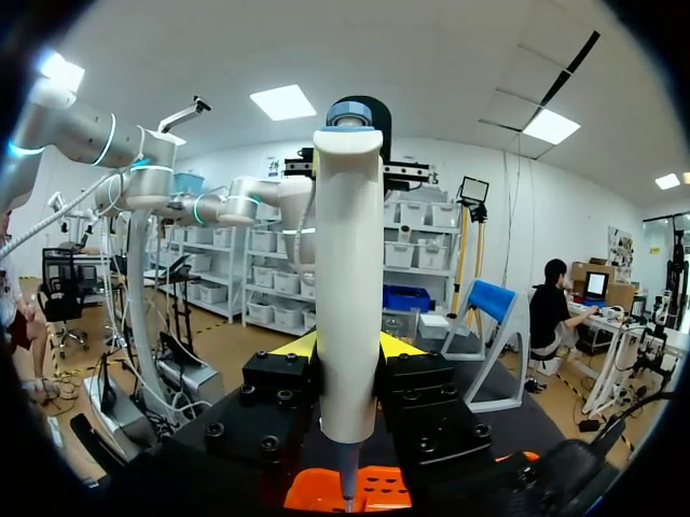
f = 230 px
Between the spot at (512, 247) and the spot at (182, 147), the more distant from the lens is the spot at (182, 147).
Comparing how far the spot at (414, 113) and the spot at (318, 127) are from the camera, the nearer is the spot at (414, 113).
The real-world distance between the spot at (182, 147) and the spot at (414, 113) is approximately 3.86 meters.
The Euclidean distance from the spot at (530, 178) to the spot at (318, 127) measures 3.05 meters.
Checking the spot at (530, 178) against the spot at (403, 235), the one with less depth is the spot at (403, 235).
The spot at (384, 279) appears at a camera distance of 2.73 meters.
